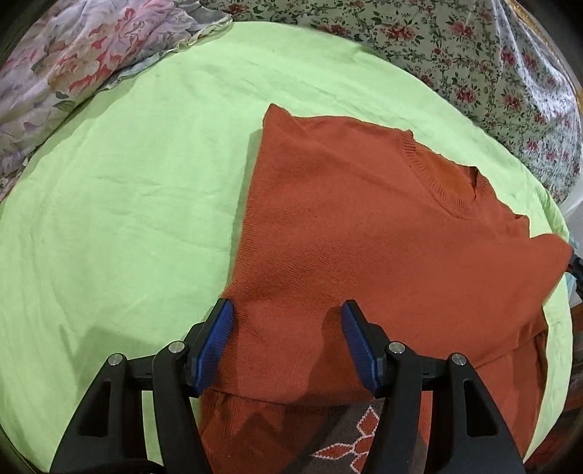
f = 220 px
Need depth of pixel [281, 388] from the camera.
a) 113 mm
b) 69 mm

a

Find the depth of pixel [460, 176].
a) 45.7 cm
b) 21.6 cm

b

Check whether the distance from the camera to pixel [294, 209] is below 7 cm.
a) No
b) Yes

a

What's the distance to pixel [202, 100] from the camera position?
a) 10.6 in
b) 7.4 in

b

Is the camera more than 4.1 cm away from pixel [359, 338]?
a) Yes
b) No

a

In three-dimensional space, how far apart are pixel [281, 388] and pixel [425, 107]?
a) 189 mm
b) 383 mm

b

